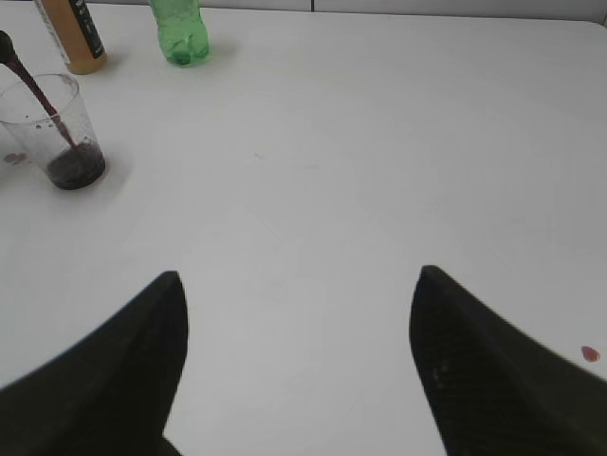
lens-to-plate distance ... not in view
the cup distance to camera ... 40.0 centimeters
the spot at pixel (335, 195) depth ... 44.2 centimeters
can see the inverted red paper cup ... no
